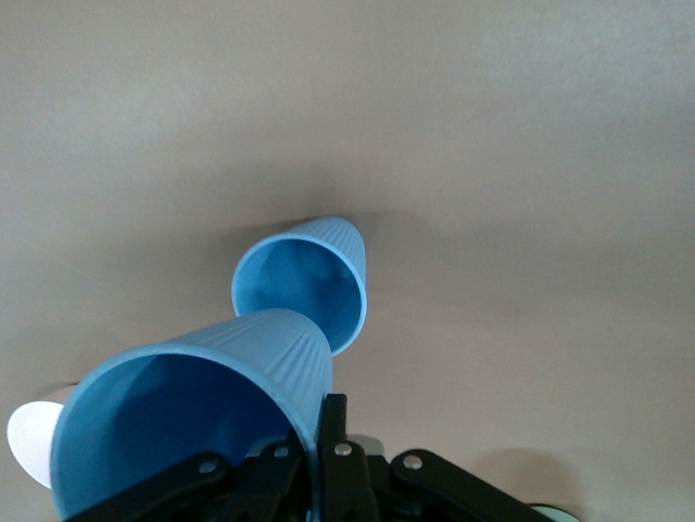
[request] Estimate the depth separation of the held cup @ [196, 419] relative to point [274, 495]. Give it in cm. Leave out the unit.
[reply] 9.3
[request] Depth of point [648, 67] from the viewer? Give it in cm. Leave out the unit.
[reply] 27.3
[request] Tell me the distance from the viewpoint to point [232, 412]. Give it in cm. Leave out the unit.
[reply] 20.1
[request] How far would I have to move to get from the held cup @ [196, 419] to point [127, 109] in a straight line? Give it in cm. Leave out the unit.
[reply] 27.2
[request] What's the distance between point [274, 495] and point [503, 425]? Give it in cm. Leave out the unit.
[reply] 34.5
